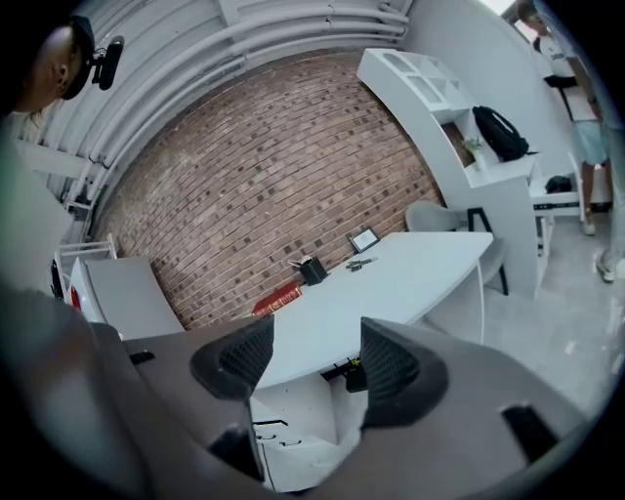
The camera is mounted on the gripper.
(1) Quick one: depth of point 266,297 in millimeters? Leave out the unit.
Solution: 803
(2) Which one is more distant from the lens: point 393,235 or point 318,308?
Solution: point 393,235
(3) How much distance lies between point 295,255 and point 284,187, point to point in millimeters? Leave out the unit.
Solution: 401
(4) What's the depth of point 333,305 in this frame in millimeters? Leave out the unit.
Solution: 457
